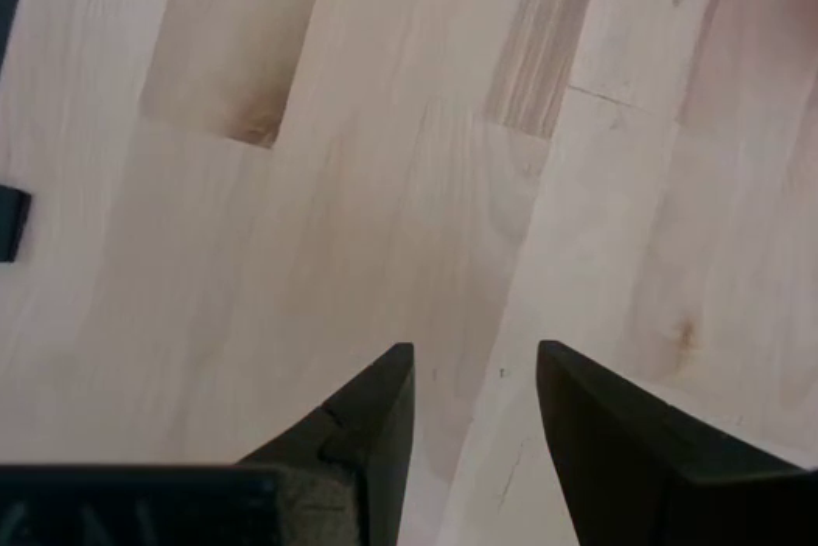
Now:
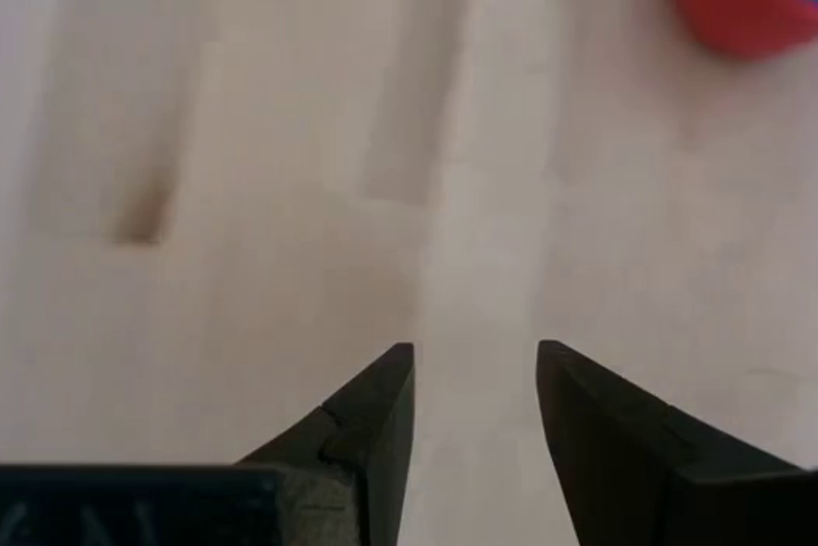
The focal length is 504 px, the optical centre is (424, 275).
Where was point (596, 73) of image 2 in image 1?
[740, 16]
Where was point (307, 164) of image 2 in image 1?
[430, 84]
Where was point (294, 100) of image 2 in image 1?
[424, 16]
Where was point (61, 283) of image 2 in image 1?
[183, 180]
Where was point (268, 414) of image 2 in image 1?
[368, 332]
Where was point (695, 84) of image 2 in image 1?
out of view
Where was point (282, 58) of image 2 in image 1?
out of view
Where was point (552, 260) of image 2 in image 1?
[668, 210]
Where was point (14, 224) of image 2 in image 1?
[144, 117]
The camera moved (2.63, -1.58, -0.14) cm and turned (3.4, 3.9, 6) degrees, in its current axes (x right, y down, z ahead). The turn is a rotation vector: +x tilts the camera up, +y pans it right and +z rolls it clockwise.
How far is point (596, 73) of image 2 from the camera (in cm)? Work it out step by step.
Match in image 1: (740, 16)
Lens distortion: small
Corrected for the turn = (740, 16) rotated by (-3.4, -3.9, -6) degrees = (661, 34)
Parallax in x = 661 - 596 = 65 px
Pixels from centre = 661 - 424 = 237 px
Depth = (focal length · move right - pixels from centre · move ahead) / parallax = (504 · 2.63 - 237 · (-0.14)) / 65 = (1325.52 - (-33.18)) / 65 = 1358.7 / 65 = 20.9 cm
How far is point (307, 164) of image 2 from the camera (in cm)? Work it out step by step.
Match in image 1: (430, 84)
Lens distortion: small
Corrected for the turn = (430, 84) rotated by (-3.4, -3.9, -6) degrees = (378, 119)
Parallax in x = 378 - 307 = 71 px
Pixels from centre = 378 - 424 = -46 px
Depth = (focal length · move right - pixels from centre · move ahead) / parallax = (504 · 2.63 - (-46) · (-0.14)) / 71 = (1325.52 - 6.44) / 71 = 1319.08 / 71 = 18.6 cm
